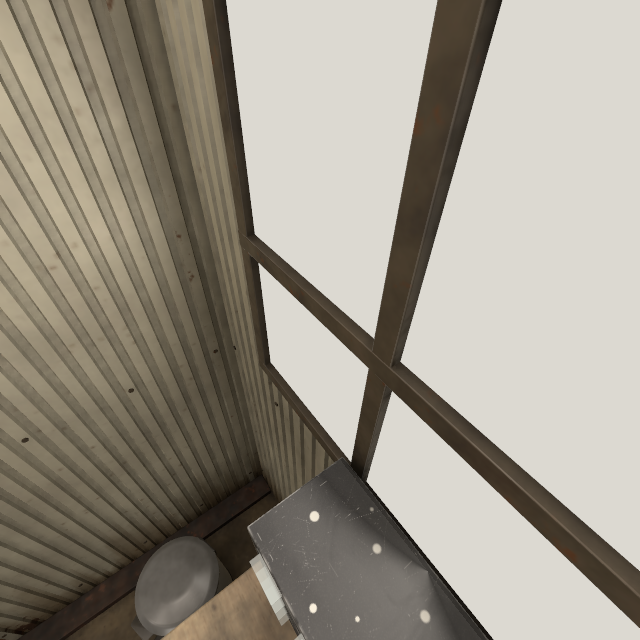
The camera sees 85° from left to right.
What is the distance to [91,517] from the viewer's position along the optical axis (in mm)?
1080

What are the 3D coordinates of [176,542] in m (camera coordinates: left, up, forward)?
(0.474, -0.734, 1.143)

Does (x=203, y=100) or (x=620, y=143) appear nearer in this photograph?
(x=620, y=143)

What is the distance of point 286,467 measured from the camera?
110.1 centimetres

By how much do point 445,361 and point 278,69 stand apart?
0.303 meters

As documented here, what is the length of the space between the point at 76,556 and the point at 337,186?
1.498 m

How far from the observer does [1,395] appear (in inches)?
27.73

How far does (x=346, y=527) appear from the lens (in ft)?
1.467

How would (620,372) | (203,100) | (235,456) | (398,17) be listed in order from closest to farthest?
(620,372)
(398,17)
(203,100)
(235,456)

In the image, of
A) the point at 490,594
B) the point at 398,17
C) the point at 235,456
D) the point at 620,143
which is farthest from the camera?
the point at 235,456

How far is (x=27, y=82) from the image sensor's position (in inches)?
18.66

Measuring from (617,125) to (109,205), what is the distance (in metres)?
0.706

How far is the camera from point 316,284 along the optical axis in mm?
424

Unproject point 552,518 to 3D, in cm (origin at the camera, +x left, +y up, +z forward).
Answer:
(-16.6, -14.1, 24.7)

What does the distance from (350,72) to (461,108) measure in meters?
0.106

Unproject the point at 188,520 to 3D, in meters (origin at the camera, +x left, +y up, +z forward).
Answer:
(0.565, -0.862, 1.489)

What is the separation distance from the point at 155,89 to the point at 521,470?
0.720 metres

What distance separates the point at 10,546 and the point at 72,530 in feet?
0.473

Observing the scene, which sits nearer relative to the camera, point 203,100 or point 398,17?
point 398,17

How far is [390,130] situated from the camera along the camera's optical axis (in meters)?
0.244

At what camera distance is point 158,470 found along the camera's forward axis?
1.147 metres

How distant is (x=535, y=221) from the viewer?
0.190 m

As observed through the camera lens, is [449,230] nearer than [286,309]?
Yes
